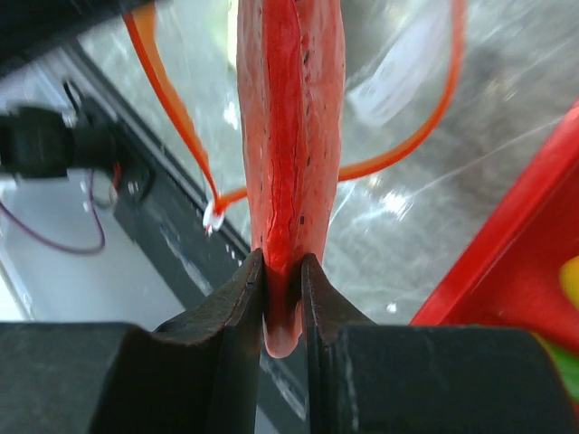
Prompt: Pick the nearer of the point at (289, 317) and the point at (428, 100).
Response: point at (289, 317)

Prompt: Please tell me the depth of the point at (386, 19) as seen from the camera. I need it in mm. Leave out the unit.
Response: 281

Prompt: Give me the range from the camera to the point at (554, 211). I need it in mm. Leave out the unit.
Response: 230

